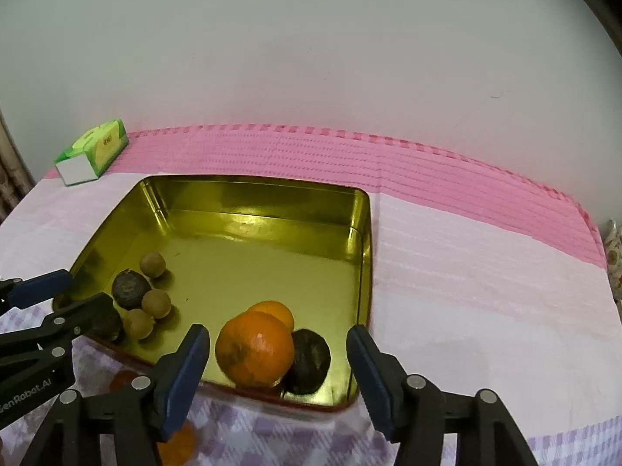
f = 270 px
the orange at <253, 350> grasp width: 4.0 centimetres
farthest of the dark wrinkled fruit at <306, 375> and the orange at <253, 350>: the dark wrinkled fruit
